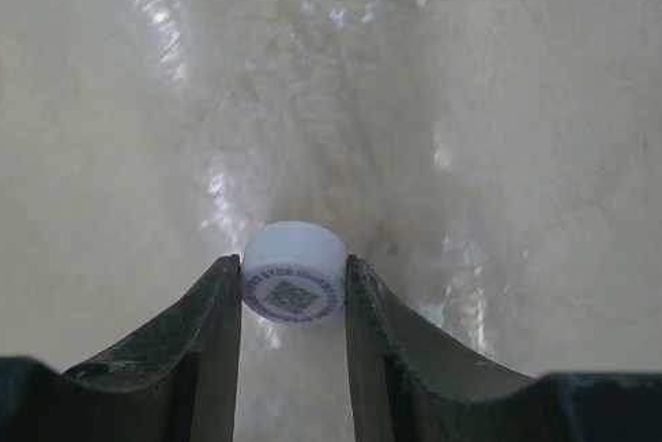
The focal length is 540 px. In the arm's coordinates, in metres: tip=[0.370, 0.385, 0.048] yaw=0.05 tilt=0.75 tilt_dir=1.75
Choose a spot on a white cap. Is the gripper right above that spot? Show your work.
White cap: pixel (293, 269)
Spot straight below the gripper: (294, 270)
Error right in the image ≈ 0.001 m
Error up in the image ≈ 0.004 m
Image right, in the arm's axes = (cos(yaw), sin(yaw)) = (cos(0.05), sin(0.05)) = (0.999, 0.050)
Image up, in the arm's axes = (-sin(yaw), cos(yaw)) = (-0.050, 0.999)
Move = error right · image right + error up · image up = 0.001 · (0.999, 0.050) + 0.004 · (-0.050, 0.999) = (0.001, 0.004) m
New position = tip + move = (0.370, 0.385) + (0.001, 0.004) = (0.371, 0.389) m
Length of the move = √(0.001² + 0.004²) = 0.004 m
Lined up (within 0.02 m)? 0.004 < 0.02, so yes
